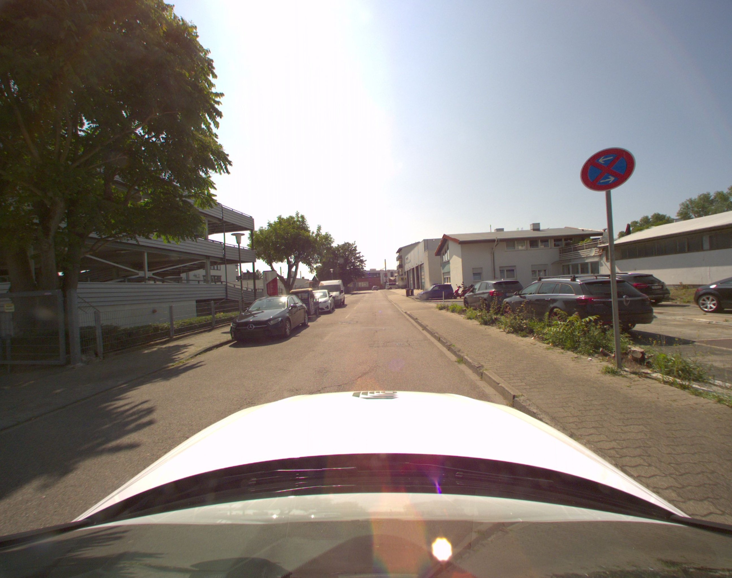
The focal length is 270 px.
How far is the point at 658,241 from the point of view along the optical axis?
17.8 m

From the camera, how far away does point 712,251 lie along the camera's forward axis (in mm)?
14896

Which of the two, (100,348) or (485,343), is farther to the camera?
(100,348)

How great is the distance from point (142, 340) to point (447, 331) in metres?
9.65

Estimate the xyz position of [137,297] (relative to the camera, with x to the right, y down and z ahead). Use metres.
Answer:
(-12.45, 0.51, 14.63)

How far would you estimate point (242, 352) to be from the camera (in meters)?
7.06

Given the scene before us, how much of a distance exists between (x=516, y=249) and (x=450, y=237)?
20.8 feet

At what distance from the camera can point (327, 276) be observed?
65911 mm

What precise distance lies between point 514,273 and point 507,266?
966 mm

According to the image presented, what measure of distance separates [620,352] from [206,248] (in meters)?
22.3

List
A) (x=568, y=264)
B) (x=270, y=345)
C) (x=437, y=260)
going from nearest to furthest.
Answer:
(x=270, y=345) → (x=568, y=264) → (x=437, y=260)

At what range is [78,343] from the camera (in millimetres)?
6405

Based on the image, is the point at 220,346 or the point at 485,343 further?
the point at 220,346

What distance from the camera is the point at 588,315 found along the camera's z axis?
5303 mm

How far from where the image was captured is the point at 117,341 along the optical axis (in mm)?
7992

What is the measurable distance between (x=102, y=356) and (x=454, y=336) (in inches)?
354

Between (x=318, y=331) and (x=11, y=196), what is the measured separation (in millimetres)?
8600

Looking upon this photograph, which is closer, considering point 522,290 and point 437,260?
point 522,290

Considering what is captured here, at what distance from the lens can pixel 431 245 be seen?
46458 millimetres

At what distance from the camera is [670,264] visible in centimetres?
1707

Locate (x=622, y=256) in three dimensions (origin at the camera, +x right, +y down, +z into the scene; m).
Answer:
(18.71, -2.28, 20.37)

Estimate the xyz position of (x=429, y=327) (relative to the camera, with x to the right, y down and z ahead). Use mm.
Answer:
(1914, 1320, 9051)

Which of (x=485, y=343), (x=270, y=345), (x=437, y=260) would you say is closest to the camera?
(x=485, y=343)
